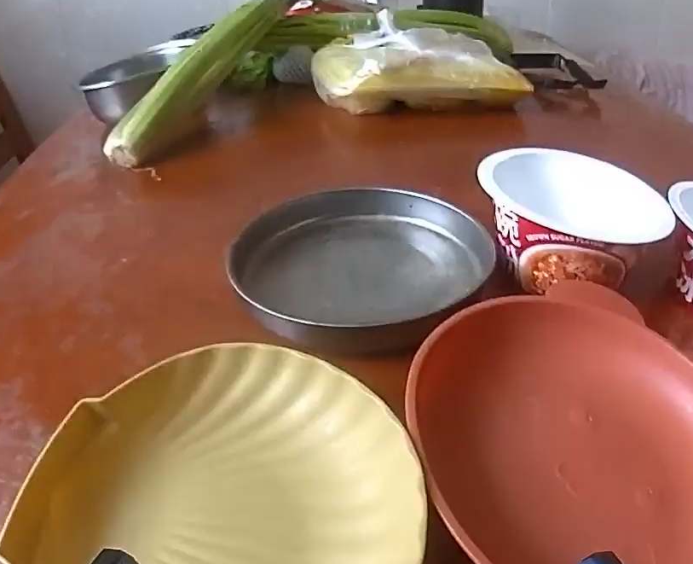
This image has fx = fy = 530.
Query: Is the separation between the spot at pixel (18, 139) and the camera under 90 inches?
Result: yes
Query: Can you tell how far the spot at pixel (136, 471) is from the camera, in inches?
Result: 7.2 inches
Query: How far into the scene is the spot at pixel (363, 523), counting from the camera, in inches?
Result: 6.1 inches
